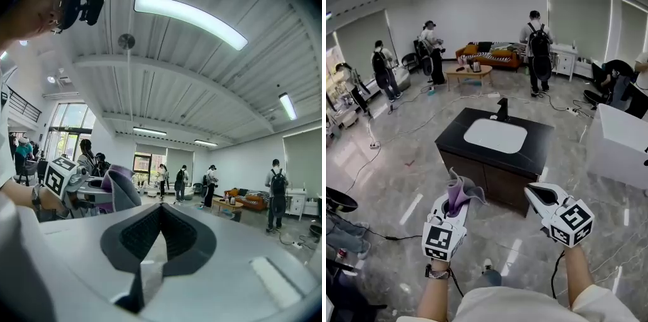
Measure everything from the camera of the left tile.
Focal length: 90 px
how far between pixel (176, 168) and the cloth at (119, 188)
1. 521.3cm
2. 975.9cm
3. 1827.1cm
1.
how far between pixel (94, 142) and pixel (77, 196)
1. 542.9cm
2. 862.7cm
1.
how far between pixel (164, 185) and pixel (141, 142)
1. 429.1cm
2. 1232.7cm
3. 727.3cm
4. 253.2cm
4.
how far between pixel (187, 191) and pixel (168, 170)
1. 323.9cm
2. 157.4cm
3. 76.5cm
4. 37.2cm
2.
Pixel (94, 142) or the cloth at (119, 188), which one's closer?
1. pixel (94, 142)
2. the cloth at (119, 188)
2.
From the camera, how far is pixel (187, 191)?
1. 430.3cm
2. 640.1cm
1.
